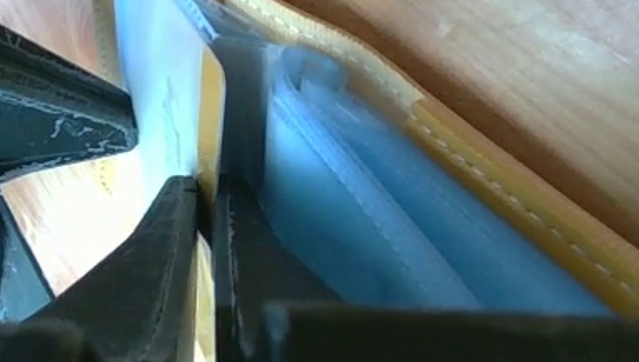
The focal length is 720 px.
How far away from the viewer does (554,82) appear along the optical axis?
93mm

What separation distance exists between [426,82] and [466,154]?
0.042 ft

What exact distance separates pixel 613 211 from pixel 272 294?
0.043 m

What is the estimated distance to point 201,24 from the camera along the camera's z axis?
12.9 cm

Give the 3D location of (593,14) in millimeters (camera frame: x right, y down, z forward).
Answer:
(31, -19, 86)

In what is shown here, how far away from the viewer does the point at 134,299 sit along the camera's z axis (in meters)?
0.081

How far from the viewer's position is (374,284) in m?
0.104

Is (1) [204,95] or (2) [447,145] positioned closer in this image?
(2) [447,145]

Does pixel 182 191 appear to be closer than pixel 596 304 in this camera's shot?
No

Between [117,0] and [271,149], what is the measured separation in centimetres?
6.3

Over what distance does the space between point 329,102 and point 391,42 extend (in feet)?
0.045

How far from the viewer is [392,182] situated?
0.107m

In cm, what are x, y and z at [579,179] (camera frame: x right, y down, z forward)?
(3.2, -0.1, 9.6)

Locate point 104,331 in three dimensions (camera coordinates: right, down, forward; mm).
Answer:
(-22, 15, 72)

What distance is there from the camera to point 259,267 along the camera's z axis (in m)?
0.095

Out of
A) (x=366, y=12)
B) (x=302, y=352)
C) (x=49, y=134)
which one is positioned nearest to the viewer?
(x=302, y=352)

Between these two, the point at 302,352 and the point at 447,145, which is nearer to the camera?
the point at 302,352

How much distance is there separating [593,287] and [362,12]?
5.0cm

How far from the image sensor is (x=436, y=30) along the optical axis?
0.104m

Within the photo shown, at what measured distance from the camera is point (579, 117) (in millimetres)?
92

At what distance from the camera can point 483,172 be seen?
10.2 centimetres

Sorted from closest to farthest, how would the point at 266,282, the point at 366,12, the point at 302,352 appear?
the point at 302,352
the point at 266,282
the point at 366,12

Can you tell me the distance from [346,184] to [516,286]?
0.026 meters
